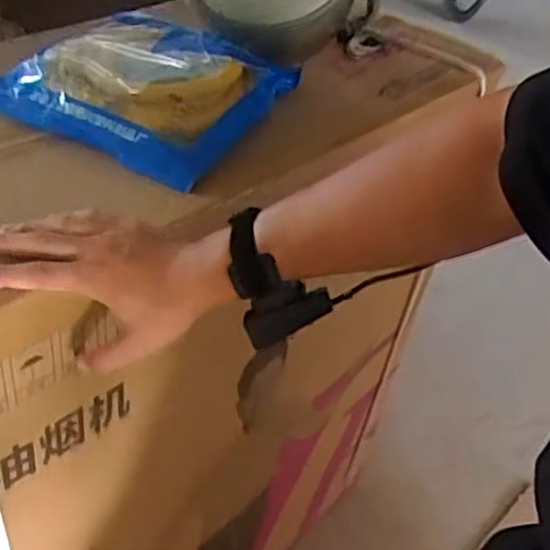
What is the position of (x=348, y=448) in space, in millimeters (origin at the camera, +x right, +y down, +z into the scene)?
(152, 358, 1467)

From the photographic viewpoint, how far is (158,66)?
82.3cm

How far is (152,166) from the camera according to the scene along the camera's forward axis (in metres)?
0.702

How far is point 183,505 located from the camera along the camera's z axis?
99.9cm

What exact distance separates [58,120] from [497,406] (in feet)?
4.463

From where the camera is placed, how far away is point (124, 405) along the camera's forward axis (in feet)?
2.382

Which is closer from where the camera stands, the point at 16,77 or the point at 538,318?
the point at 16,77

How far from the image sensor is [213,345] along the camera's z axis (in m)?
0.809

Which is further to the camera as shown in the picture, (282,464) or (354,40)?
(282,464)

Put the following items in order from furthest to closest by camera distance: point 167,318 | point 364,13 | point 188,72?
1. point 364,13
2. point 188,72
3. point 167,318

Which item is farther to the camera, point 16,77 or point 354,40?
point 354,40

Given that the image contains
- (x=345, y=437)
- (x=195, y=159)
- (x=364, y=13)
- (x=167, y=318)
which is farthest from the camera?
(x=345, y=437)

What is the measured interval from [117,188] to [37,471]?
285 mm

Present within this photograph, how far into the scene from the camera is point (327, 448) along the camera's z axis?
52.66 inches

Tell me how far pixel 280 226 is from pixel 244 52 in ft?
1.343

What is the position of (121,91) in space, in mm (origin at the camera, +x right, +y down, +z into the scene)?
(-162, -194, 756)

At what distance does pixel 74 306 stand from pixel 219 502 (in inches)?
24.92

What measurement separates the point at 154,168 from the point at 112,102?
4.55 inches

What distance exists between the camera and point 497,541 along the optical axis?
1.581 ft

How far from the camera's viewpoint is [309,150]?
30.36 inches

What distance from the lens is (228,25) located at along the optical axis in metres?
0.833

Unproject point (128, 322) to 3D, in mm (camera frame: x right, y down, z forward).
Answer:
(-114, 37, 548)

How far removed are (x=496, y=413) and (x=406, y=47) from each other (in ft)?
3.426
